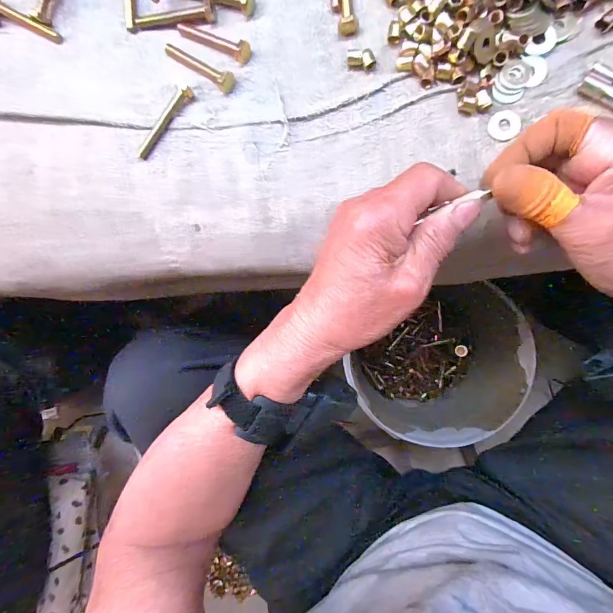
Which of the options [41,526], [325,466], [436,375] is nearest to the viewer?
[325,466]

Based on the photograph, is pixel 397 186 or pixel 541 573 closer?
pixel 397 186

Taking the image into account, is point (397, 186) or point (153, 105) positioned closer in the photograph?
point (397, 186)

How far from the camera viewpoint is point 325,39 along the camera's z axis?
0.26 metres

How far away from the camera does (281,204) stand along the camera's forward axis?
0.26 m

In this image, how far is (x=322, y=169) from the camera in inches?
10.24

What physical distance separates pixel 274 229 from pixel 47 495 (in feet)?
1.89

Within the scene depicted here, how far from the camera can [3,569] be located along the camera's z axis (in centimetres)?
47.0

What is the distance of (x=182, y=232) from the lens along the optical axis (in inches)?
10.89

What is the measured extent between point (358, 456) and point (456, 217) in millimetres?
357

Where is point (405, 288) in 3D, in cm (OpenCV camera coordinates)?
(5.3, -1.0, 18.9)

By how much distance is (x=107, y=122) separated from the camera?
0.28m

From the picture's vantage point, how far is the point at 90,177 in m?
0.27

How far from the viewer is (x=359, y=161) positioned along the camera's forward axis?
0.26m

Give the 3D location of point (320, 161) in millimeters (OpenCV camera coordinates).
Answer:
(10, -107, 261)

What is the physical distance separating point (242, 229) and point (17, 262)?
20.1cm

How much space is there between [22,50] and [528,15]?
1.291 ft

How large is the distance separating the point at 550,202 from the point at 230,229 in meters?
0.21

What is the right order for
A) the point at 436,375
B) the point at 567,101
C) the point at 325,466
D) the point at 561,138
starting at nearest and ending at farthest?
the point at 561,138
the point at 567,101
the point at 325,466
the point at 436,375

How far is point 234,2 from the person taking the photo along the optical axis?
0.872 ft

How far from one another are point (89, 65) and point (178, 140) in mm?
103

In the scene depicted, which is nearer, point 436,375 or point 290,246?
point 290,246

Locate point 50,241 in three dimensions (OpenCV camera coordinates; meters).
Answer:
(-0.210, -0.053, 0.289)
